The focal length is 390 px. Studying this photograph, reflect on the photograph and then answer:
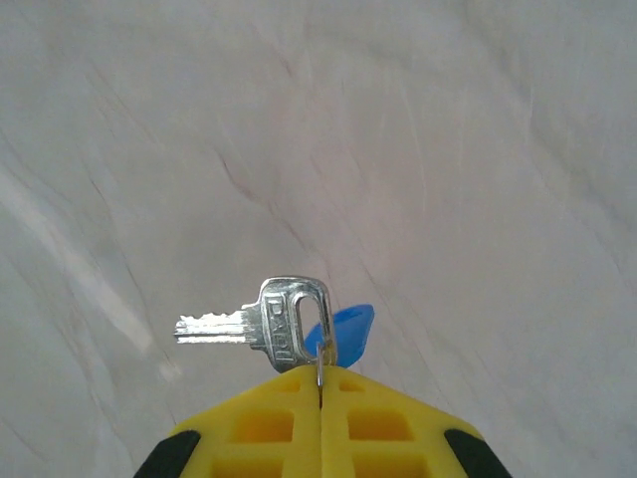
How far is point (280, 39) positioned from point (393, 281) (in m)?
0.117

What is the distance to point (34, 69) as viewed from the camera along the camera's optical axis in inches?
5.69

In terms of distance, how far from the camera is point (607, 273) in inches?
8.17

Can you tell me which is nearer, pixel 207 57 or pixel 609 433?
pixel 207 57

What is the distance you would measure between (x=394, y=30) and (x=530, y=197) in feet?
0.336

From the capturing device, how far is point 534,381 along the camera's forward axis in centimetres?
21.3

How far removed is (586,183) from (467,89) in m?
0.081

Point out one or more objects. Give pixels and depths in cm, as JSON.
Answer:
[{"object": "silver key", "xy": [287, 321], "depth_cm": 9.7}]

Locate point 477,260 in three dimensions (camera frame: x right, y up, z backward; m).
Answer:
(0.081, -0.010, -0.192)

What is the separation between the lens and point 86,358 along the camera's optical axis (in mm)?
168

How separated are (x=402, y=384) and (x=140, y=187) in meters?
0.155

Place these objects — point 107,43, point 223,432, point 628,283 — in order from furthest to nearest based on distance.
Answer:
point 628,283 → point 107,43 → point 223,432

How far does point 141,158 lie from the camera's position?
0.157m

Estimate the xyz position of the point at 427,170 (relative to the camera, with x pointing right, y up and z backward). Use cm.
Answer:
(5.2, 3.2, -17.9)

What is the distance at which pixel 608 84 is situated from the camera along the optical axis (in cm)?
18.6

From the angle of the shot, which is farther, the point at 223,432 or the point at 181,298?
the point at 181,298

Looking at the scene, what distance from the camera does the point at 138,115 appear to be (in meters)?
0.154

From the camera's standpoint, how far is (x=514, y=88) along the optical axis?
17.9 cm
